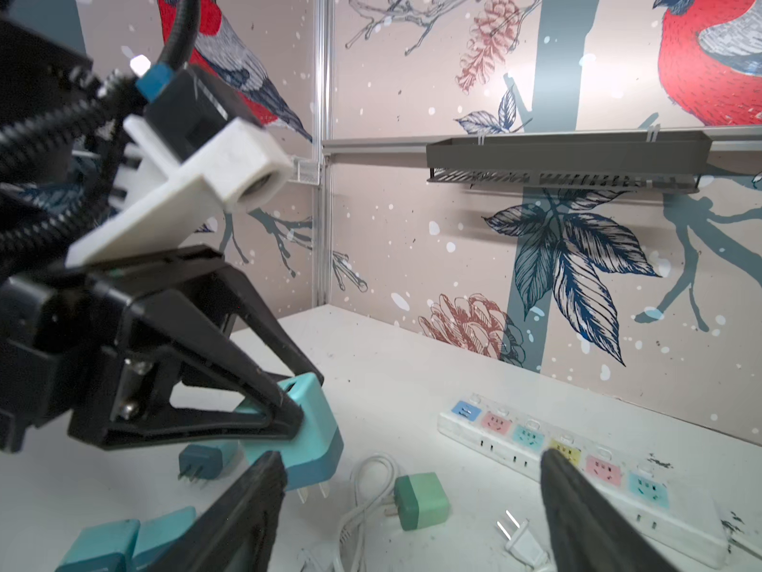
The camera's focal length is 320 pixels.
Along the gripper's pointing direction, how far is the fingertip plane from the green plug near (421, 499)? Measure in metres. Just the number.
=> 0.129
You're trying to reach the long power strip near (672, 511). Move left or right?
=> right
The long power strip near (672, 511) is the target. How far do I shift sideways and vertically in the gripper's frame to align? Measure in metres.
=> right by 0.263 / down by 0.250
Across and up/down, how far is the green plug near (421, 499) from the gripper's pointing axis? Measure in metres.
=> right by 0.011 / down by 0.233
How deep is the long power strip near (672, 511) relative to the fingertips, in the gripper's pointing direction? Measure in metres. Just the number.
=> 0.125
